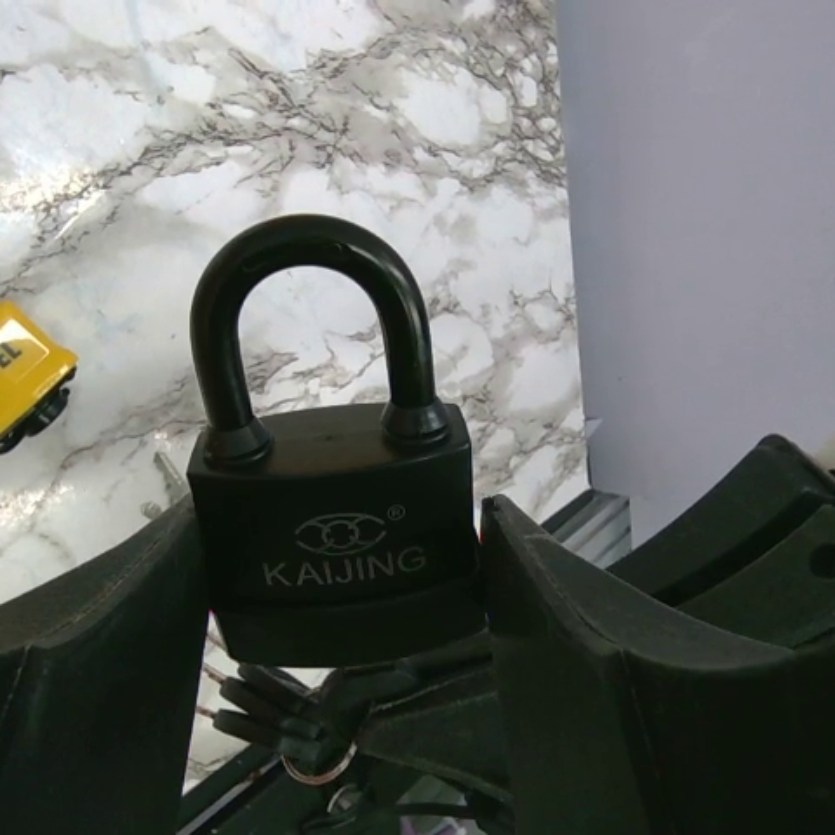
**The black padlock at pixel [334, 508] or the smaller yellow padlock at pixel [2, 373], farther from camera?**
the smaller yellow padlock

**the black padlock at pixel [334, 508] broader than 10 cm**
no

